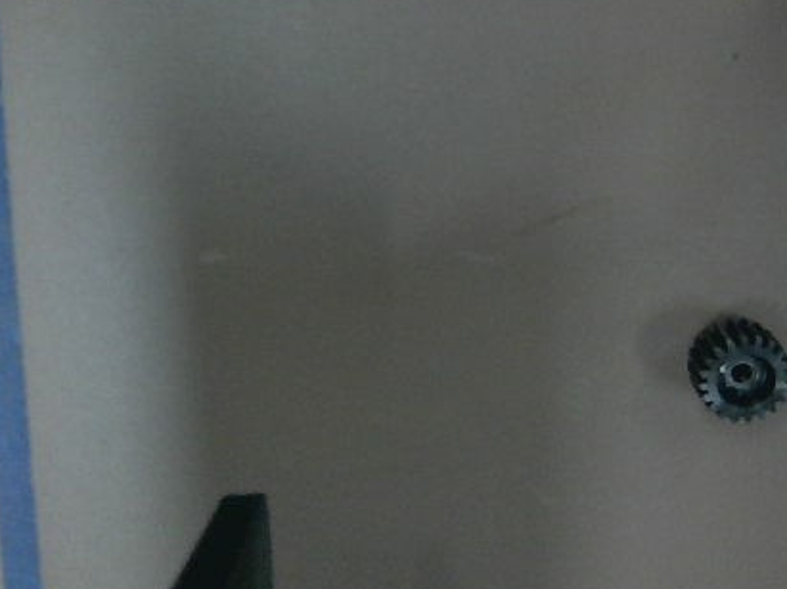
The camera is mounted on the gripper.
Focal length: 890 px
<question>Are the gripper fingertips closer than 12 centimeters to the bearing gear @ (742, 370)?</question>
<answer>Yes</answer>
